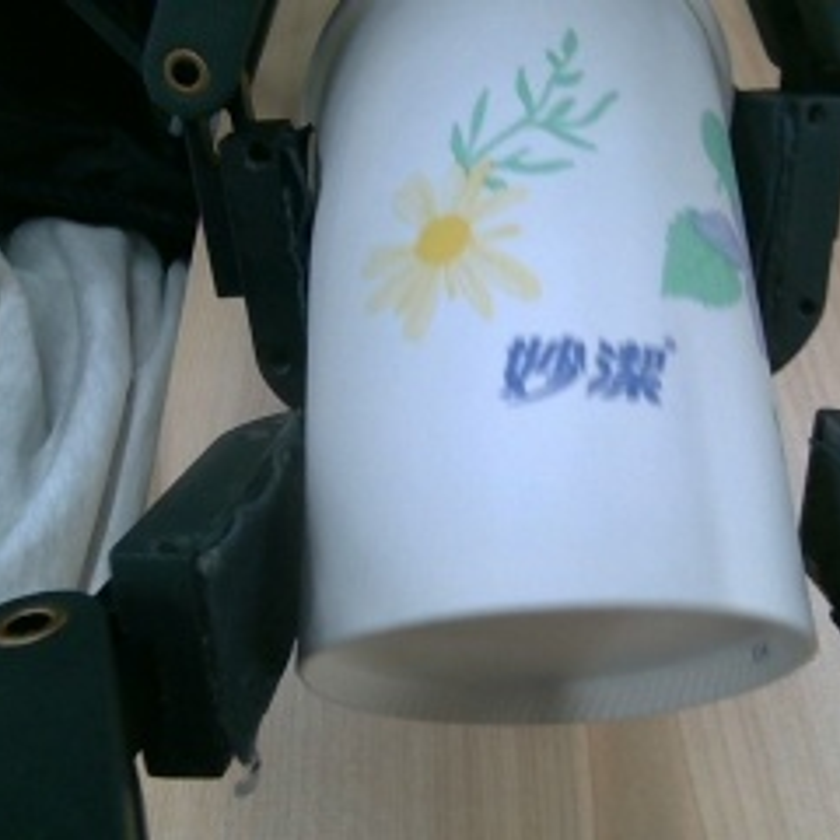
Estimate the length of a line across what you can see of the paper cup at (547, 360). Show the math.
True span ≈ 4.6 cm
Edge pixels: (309, 360), (764, 360)
Apparent span = 764 - 309 = 455 px
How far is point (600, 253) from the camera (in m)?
0.08
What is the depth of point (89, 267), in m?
0.26
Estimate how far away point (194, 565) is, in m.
0.06
